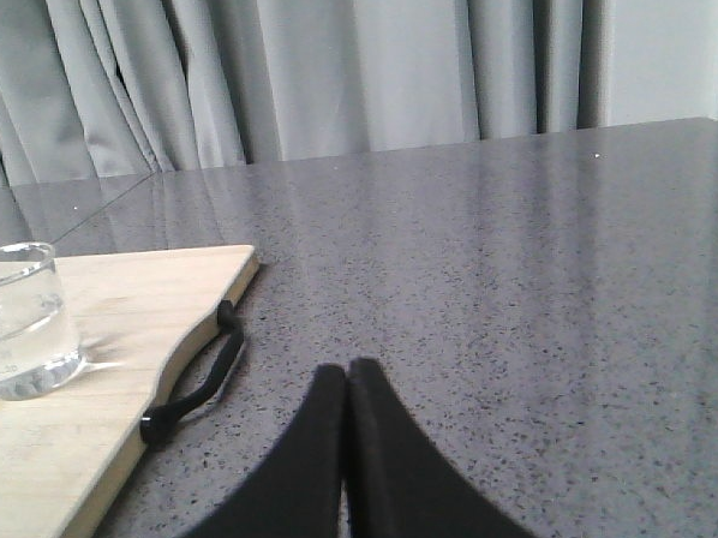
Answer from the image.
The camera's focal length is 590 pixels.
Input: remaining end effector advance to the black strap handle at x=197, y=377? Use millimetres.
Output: 164 millimetres from the fingertips.
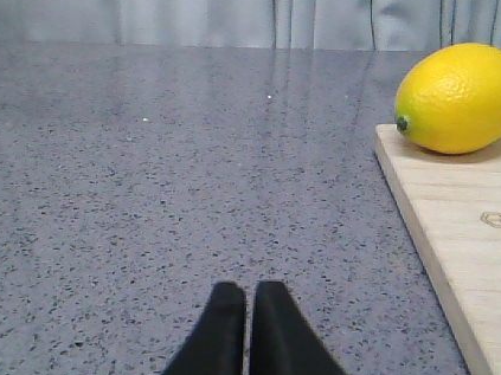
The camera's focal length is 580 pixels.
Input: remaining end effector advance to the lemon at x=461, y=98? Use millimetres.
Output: 230 millimetres from the fingertips.
